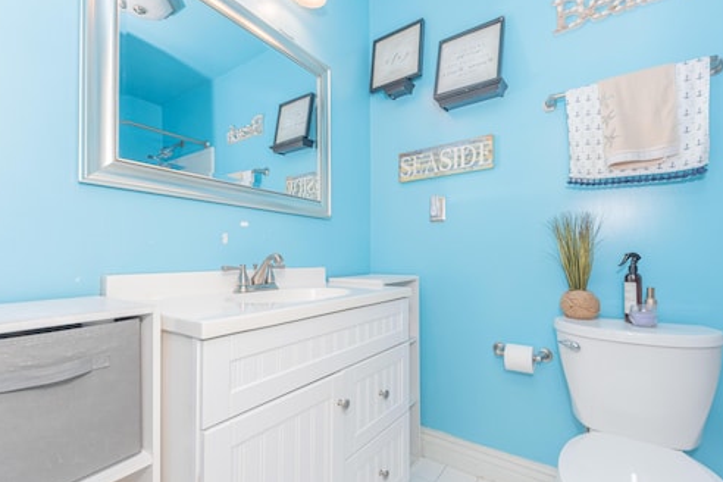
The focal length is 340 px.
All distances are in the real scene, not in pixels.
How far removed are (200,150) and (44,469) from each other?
864mm

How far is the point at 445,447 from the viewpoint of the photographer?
1.51 m

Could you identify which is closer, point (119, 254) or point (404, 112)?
point (119, 254)

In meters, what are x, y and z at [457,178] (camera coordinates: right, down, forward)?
(0.45, -0.28, 1.52)

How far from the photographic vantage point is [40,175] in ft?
2.76

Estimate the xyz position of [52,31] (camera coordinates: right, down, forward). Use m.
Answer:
(-0.70, -0.48, 0.87)

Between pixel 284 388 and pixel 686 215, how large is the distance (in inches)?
52.4

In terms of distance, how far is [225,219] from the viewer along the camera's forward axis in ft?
3.92

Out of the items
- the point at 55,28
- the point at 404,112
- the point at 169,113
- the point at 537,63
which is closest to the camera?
the point at 55,28

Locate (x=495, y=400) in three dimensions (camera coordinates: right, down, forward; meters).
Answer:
(0.59, 0.69, 1.39)

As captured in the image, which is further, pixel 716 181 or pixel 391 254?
pixel 391 254

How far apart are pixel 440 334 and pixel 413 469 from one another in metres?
0.61

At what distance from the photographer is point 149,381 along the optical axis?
699 millimetres

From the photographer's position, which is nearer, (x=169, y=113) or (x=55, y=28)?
(x=55, y=28)

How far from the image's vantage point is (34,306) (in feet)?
2.40

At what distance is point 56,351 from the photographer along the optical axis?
2.01ft

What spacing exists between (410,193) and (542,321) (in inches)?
32.6

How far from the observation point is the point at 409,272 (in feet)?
5.52

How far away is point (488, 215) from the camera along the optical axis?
56.3 inches

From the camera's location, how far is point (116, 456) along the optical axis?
2.21 feet

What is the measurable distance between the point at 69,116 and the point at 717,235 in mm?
1838

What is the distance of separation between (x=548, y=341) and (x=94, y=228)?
150 centimetres

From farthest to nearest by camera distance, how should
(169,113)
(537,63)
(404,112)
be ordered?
(404,112)
(537,63)
(169,113)
